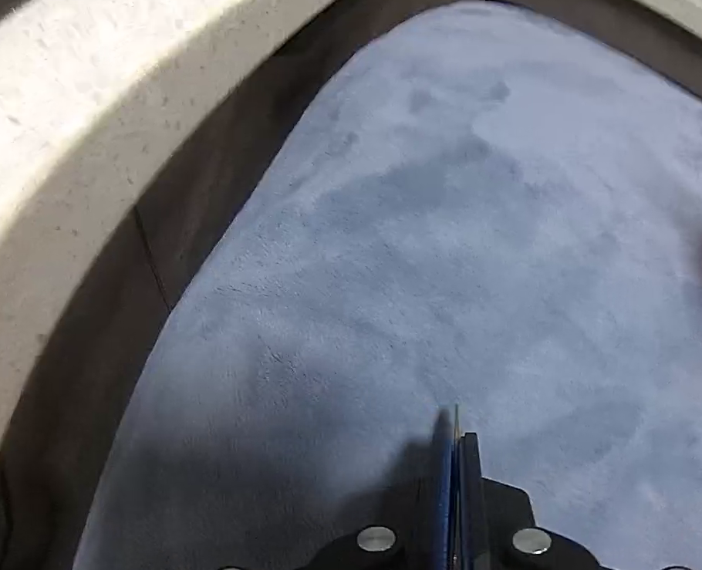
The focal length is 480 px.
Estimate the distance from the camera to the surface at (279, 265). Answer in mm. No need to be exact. 161
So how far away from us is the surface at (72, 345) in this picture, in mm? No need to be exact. 139
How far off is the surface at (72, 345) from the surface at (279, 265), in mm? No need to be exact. 78
